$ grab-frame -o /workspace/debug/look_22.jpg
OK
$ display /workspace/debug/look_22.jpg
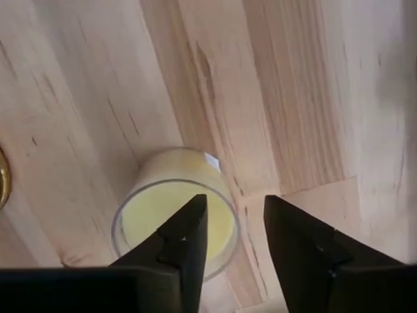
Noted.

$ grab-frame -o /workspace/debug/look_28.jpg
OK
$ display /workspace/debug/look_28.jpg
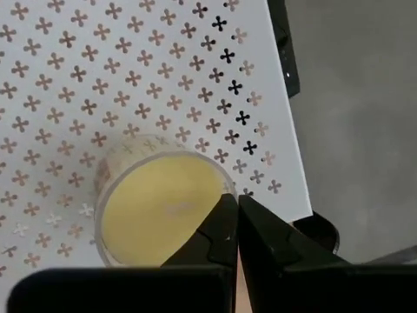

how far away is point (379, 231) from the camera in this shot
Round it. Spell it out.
fifty-three inches
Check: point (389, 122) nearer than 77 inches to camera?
yes
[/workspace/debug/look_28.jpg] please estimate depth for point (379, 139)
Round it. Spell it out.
fifty-one inches
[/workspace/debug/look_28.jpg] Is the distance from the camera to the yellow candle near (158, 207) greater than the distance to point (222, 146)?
no
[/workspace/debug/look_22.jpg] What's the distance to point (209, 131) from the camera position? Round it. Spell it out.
six inches
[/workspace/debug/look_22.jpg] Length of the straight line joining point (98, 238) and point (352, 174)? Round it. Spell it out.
six inches
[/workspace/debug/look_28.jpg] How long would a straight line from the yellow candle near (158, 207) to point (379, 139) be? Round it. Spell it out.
fifty-seven inches
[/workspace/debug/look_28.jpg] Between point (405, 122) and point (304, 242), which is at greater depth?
point (405, 122)
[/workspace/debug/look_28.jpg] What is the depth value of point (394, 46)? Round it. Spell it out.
fifty inches
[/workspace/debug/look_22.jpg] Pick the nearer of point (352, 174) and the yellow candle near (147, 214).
the yellow candle near (147, 214)
